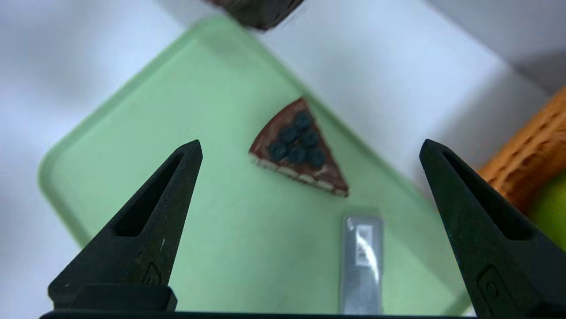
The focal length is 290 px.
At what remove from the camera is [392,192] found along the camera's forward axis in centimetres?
27.0

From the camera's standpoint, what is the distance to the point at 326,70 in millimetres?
302

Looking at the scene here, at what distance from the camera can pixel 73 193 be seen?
298mm

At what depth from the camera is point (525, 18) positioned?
248 millimetres

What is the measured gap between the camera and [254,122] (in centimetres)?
29.6

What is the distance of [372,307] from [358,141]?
14.8 centimetres

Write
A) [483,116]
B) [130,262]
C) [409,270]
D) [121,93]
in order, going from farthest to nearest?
[121,93] > [483,116] > [409,270] > [130,262]

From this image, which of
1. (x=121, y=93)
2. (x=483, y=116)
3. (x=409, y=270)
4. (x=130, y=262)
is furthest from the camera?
(x=121, y=93)

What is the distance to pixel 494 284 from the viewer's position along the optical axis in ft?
0.235

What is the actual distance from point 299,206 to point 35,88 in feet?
1.090

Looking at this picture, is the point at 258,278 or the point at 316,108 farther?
the point at 316,108

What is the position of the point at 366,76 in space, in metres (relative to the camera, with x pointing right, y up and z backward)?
(0.084, 0.088, -0.298)

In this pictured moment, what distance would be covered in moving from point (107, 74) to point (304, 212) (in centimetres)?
27.1

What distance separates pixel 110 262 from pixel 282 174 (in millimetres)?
220

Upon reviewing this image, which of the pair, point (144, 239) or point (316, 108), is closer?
point (144, 239)

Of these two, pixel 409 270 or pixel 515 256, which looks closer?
pixel 515 256

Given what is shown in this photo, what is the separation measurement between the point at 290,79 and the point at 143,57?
17.2 centimetres

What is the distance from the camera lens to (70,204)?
29.6 centimetres

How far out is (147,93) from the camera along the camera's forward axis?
314 millimetres

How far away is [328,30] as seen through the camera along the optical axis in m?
0.312

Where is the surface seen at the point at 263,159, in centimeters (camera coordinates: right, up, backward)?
(-1.9, 0.1, -24.8)

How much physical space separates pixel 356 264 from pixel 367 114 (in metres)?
0.145

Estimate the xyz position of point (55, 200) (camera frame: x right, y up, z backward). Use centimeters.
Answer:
(-24.1, -4.1, -29.8)
